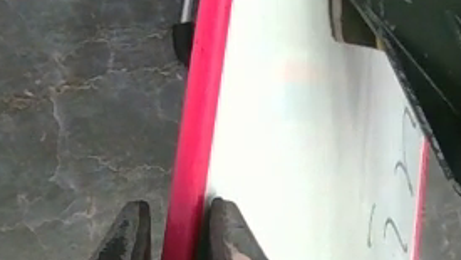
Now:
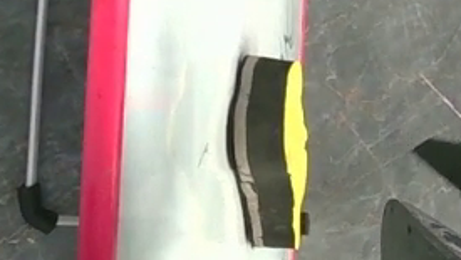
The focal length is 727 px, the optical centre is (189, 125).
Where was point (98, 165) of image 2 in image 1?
moved
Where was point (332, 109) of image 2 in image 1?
out of view
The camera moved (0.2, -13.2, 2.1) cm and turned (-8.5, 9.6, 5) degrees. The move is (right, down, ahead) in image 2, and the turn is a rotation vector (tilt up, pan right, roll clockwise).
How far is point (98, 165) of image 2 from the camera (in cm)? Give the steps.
Same point in image 1: it moved, so can't triangulate
Estimated depth ≈ 12.1 cm
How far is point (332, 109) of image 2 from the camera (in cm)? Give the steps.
Same point in image 1: out of view, so can't triangulate
Estimated depth ≈ 46.3 cm
